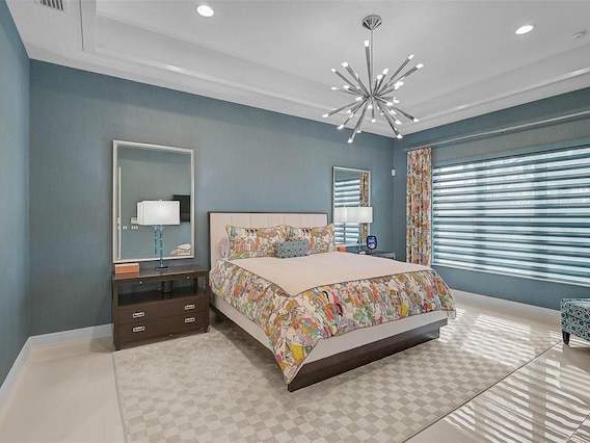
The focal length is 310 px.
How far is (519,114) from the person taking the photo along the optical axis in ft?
14.0

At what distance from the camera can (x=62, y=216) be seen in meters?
3.34

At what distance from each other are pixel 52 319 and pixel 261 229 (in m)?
2.38

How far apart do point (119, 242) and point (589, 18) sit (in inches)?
206

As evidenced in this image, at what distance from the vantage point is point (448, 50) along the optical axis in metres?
3.42

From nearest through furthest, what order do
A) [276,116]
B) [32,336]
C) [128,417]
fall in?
[128,417], [32,336], [276,116]

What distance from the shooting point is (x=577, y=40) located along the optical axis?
315cm

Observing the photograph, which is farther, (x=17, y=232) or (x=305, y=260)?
(x=305, y=260)

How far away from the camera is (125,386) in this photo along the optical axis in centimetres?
248

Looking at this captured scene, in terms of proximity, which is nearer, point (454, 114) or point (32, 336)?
point (32, 336)

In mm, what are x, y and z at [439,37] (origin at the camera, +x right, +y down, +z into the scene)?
(1504, -1900, 3179)

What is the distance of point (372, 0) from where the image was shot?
8.69 ft

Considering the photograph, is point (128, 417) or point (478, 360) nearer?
point (128, 417)

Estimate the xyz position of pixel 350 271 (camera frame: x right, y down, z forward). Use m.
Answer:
(0.53, 0.48, 2.94)

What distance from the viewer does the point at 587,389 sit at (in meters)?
2.35

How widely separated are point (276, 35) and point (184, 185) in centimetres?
202

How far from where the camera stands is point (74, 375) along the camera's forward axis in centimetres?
268

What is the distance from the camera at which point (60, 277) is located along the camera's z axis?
3.33 meters

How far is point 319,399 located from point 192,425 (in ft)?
2.83

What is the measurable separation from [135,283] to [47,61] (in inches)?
95.2

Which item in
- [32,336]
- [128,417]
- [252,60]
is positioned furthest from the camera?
[252,60]

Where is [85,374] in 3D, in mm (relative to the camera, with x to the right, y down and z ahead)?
(-1753, 1286, 2692)

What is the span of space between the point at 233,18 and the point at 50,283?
3.20 meters
